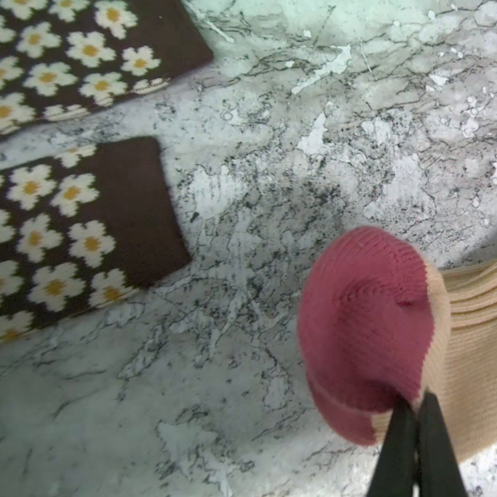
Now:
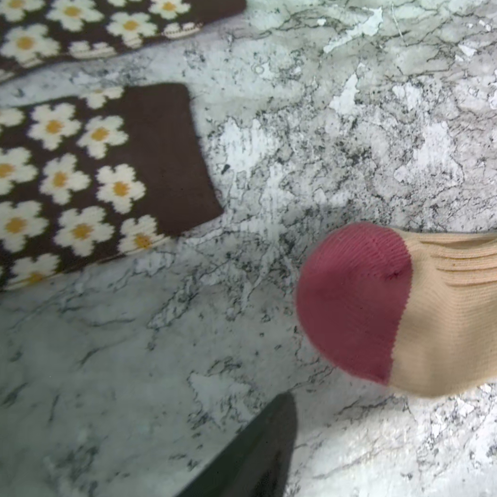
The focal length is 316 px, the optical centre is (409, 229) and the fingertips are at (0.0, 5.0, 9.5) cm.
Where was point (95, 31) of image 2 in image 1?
[69, 94]
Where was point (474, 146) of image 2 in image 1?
[446, 177]
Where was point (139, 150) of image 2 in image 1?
[109, 204]
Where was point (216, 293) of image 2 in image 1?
[184, 340]
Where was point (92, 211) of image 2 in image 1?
[65, 267]
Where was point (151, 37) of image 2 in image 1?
[121, 95]
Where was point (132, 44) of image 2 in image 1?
[104, 103]
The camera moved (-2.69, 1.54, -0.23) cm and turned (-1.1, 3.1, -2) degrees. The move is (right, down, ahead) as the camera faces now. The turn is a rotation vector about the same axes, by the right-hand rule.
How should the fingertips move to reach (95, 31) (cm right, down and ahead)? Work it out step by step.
Same point in image 1: (69, 94)
Lens distortion: small
Without the rotation = (69, 94) rotated by (1.1, -3.1, 2) degrees = (32, 65)
Shift in x = 32 - 95 = -63 px
Pixels from centre = 32 - 409 = -377 px
Depth = (focal length * move right - pixels from centre * move ahead) / shift = (316 * (-2.69) - (-377) * (-0.23)) / (-63) = (-850.04 - 86.71) / (-63) = -936.75 / (-63) = 14.9 cm
Right of the camera: about -14.8 cm
Down from the camera: about -8.7 cm
Offset = (right, down, depth) - fingertips = (-14.8, -8.7, 14.9) - (0.0, 5.0, 9.5) = (-14.8, -13.7, 5.4) cm
Would closing now pinch that exact spot? no
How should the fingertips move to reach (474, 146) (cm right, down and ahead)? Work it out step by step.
Same point in image 1: (446, 177)
Lens distortion: small
Without the rotation = (446, 177) rotated by (1.1, -3.1, 2) degrees = (431, 172)
Shift in x = 431 - 474 = -43 px
Pixels from centre = 431 - 409 = 22 px
Depth = (focal length * move right - pixels from centre * move ahead) / shift = (316 * (-2.69) - 22 * (-0.23)) / (-43) = (-850.04 - (-5.06)) / (-43) = -844.98 / (-43) = 19.7 cm
Right of the camera: about 4.0 cm
Down from the camera: about -4.8 cm
Offset = (right, down, depth) - fingertips = (4.0, -4.8, 19.7) - (0.0, 5.0, 9.5) = (4.0, -9.8, 10.2) cm
Would closing now pinch that exact spot? no
